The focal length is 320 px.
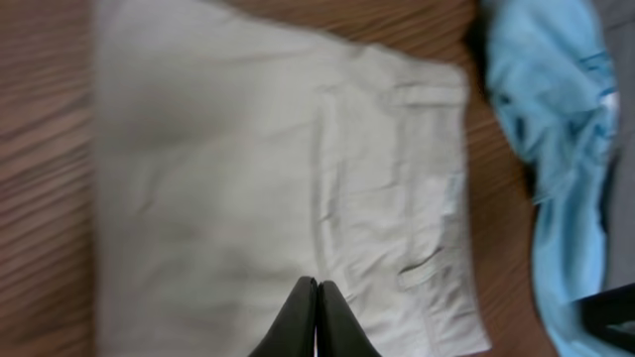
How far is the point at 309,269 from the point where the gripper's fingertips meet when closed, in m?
0.162

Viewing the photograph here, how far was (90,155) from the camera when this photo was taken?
0.190 metres

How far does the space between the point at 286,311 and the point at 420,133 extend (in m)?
0.251

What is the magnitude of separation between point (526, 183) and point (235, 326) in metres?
0.330

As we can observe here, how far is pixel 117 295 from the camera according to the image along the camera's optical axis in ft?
0.655

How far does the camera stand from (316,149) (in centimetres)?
24.9

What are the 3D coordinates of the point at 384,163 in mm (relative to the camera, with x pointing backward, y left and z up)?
(-276, -56, 14)

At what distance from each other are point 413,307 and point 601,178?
0.822ft

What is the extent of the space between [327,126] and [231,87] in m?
0.077

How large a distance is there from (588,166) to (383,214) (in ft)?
0.797

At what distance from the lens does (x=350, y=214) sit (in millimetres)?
265

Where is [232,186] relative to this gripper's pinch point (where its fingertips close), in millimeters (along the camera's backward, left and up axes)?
(-130, 59, 28)

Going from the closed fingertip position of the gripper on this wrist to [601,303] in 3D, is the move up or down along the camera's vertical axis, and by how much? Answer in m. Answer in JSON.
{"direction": "down", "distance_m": 0.026}

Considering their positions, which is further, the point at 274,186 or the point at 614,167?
the point at 614,167

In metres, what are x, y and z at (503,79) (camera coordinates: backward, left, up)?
(-0.300, -0.174, 0.094)

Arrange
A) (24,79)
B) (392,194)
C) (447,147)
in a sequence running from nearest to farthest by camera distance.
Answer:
(24,79)
(392,194)
(447,147)

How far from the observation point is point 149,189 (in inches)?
8.04

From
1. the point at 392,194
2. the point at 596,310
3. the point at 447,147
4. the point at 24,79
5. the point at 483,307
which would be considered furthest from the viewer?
the point at 483,307

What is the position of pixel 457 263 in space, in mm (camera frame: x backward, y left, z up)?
(-318, -138, -83)

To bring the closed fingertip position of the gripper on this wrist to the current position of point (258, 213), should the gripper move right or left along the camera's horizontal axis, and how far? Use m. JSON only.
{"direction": "left", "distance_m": 0.042}

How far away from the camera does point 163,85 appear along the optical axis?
0.204m

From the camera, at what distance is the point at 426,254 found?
301 millimetres

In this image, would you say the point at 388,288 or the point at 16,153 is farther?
the point at 388,288

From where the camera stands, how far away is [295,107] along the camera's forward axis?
24.1 cm

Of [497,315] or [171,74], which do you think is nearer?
[171,74]

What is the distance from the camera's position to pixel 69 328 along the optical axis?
0.626 ft

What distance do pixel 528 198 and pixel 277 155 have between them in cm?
29.2
